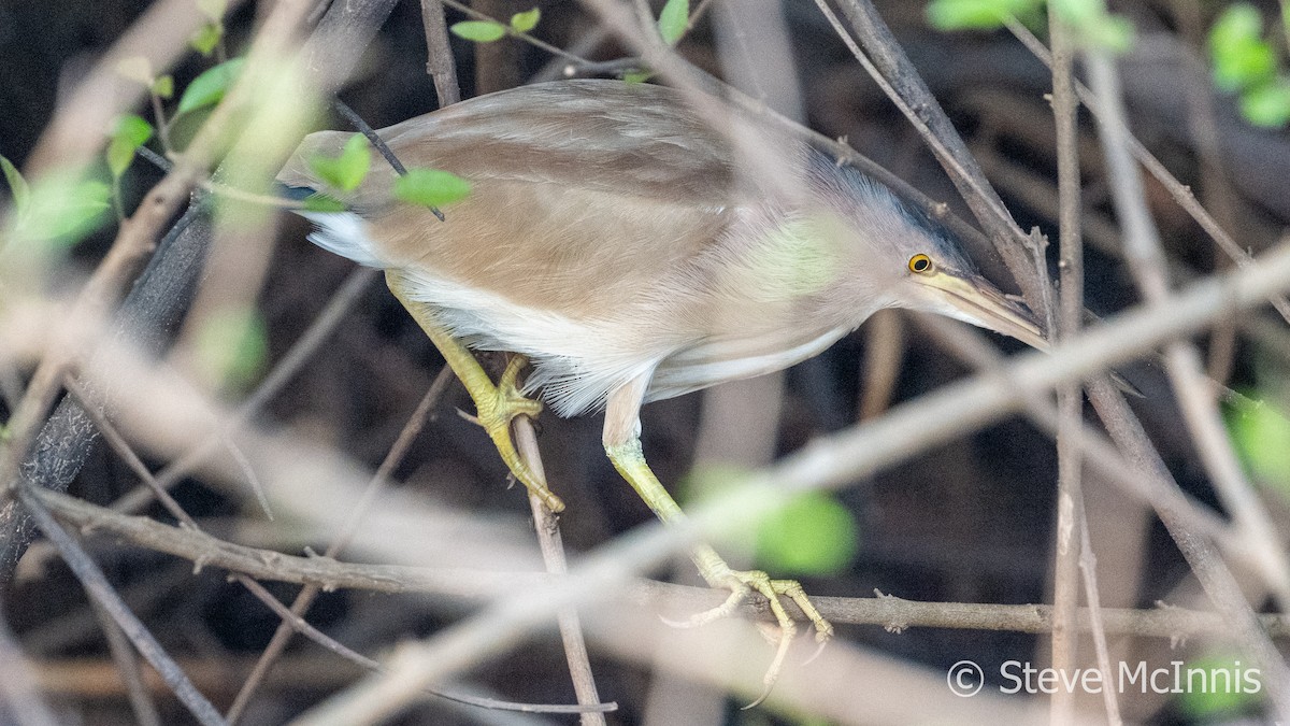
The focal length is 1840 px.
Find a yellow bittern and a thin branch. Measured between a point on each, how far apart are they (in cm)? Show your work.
Yellow bittern: at (634, 267), depth ≈ 66.8 cm
Thin branch: at (338, 543), depth ≈ 63.0 cm
Difference in the image plane ≈ 14.0 cm
Depth difference = 66.8 - 63.0 = 3.8 cm
Distance = sqrt(difference in the image plane^2 + depth difference^2) = sqrt(14.0^2 + 3.8^2) = 14.5 cm
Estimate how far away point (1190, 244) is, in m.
0.870
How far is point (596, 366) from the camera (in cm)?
68.2
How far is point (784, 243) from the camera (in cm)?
68.5
